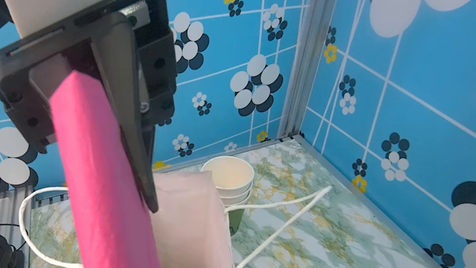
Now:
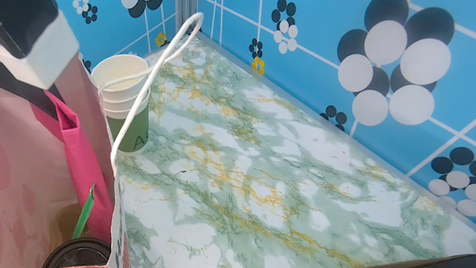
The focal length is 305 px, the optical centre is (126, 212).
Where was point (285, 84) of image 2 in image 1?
[388, 209]
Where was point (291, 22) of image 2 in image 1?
[402, 156]
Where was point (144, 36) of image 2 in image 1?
[247, 131]
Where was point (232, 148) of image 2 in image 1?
[321, 260]
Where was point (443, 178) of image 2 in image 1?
out of view
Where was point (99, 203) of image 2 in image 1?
out of view
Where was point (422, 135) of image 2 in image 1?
out of view
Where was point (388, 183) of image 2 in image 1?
out of view
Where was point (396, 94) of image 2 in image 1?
out of view
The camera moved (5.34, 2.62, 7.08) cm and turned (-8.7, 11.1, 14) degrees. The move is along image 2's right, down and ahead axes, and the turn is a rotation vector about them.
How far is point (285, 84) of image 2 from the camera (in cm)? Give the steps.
In image 1: (388, 209)
Lens distortion: small, but non-square pixels can throw off triangulation
Depth ≈ 62.0 cm
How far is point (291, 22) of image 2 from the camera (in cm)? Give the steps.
In image 1: (402, 156)
Lens distortion: small, but non-square pixels can throw off triangulation
Depth ≈ 55.1 cm
